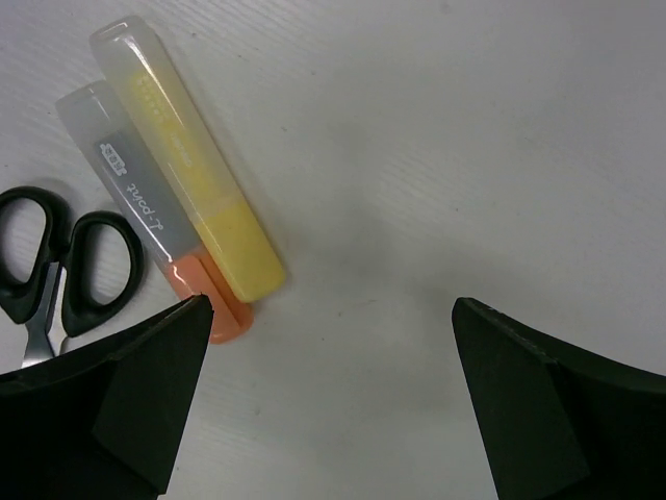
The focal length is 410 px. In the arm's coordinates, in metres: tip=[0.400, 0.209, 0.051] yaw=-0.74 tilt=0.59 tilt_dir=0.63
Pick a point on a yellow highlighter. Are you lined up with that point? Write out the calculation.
Yellow highlighter: at (128, 51)
Going straight down, the gripper lands at: (317, 266)
Error right in the image ≈ -0.071 m
Error up in the image ≈ 0.091 m
Image right, in the arm's axes = (cos(yaw), sin(yaw)) = (cos(-0.74), sin(-0.74)) = (0.738, -0.674)
Image up, in the arm's axes = (-sin(yaw), cos(yaw)) = (0.674, 0.738)
Move = error right × image right + error up × image up = -0.071 × (0.738, -0.674) + 0.091 × (0.674, 0.738) = (0.009, 0.115) m
Goal = tip + move = (0.400, 0.209) + (0.009, 0.115) = (0.409, 0.324) m
Distance to move = √(0.009² + 0.115²) = 0.115 m
Lined up (within 0.02 m)? 0.115 ≥ 0.02, so no
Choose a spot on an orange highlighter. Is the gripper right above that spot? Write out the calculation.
Orange highlighter: at (94, 115)
Going straight down, the gripper lands at: (317, 266)
Error right in the image ≈ -0.087 m
Error up in the image ≈ 0.068 m
Image right, in the arm's axes = (cos(yaw), sin(yaw)) = (cos(-0.74), sin(-0.74)) = (0.738, -0.674)
Image up, in the arm's axes = (-sin(yaw), cos(yaw)) = (0.674, 0.738)
Move = error right × image right + error up × image up = -0.087 × (0.738, -0.674) + 0.068 × (0.674, 0.738) = (-0.018, 0.109) m
Goal = tip + move = (0.400, 0.209) + (-0.018, 0.109) = (0.382, 0.318) m
Distance to move = √((-0.018)² + 0.109²) = 0.110 m
Lined up (within 0.02 m)? 0.110 ≥ 0.02, so no
